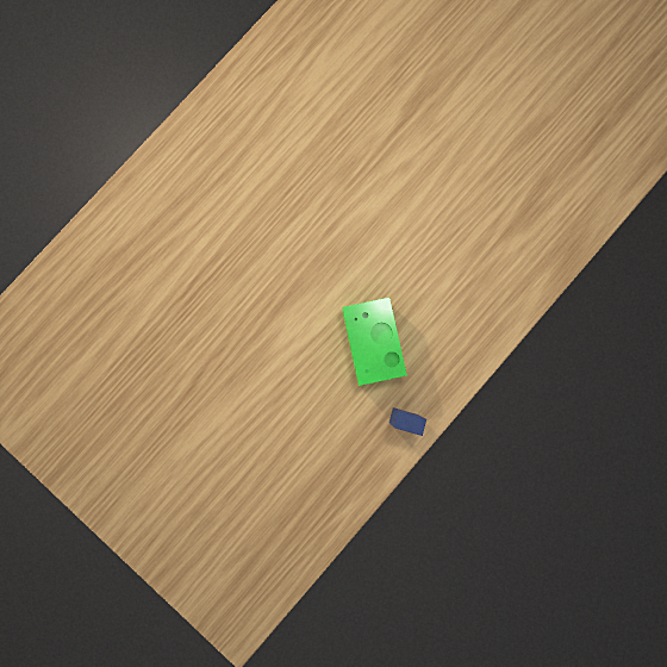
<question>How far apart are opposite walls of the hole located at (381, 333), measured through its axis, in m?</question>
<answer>0.03</answer>
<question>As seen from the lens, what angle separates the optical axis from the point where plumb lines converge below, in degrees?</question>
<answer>4</answer>
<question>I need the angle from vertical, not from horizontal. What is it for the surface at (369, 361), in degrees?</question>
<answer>90</answer>
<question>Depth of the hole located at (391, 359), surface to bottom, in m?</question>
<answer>0.01</answer>
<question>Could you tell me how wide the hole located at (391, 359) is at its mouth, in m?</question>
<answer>0.02</answer>
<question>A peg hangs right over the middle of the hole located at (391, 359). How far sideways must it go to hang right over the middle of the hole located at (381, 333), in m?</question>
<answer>0.04</answer>
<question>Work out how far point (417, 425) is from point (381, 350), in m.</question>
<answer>0.12</answer>
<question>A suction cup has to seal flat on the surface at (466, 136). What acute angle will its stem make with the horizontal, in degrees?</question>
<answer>90</answer>
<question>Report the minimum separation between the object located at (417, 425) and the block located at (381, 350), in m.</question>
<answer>0.04</answer>
